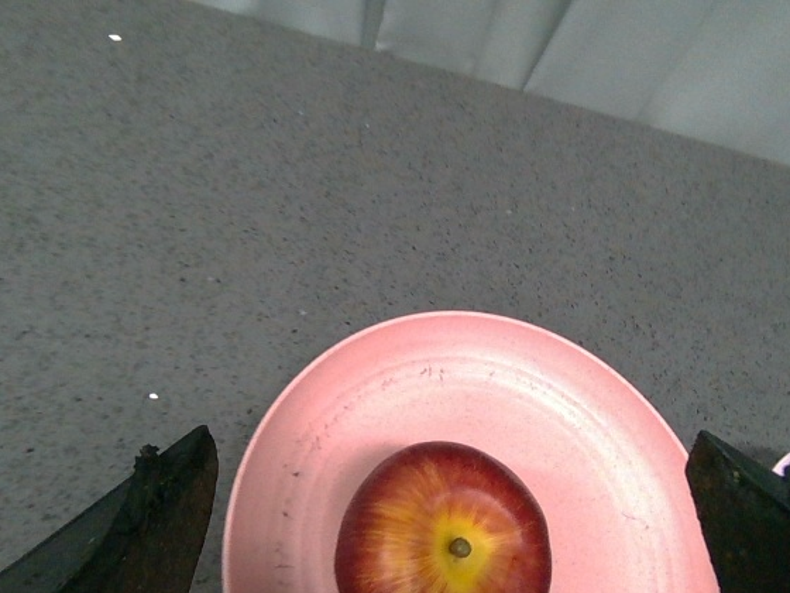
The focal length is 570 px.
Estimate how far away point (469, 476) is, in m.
0.196
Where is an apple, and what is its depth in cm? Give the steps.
Pixel: (443, 554)
Endpoints: (335, 557), (549, 557)
Size in pixels = 549 - 335 = 214 px
Actual size ≈ 7.4 cm
Depth = focal length × actual size / size in pixels = 570 × 7.4 / 214 = 19.7 cm
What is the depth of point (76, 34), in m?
0.385
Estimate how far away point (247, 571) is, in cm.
21.8
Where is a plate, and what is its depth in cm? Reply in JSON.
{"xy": [497, 384], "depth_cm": 29.6}
